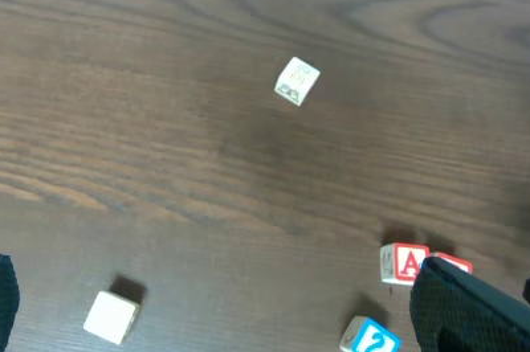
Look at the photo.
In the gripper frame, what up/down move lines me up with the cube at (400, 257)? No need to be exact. down by 18 centimetres
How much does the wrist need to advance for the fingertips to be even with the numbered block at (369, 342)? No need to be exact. 15 centimetres
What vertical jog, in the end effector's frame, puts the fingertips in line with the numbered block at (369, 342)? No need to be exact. down by 22 centimetres
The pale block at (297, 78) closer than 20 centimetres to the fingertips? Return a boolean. false
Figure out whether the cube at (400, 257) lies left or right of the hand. right
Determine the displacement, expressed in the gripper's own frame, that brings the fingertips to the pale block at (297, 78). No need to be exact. right by 8 centimetres, down by 7 centimetres, forward by 32 centimetres
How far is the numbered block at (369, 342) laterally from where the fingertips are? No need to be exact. right by 12 centimetres
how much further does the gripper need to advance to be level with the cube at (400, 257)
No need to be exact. 20 centimetres
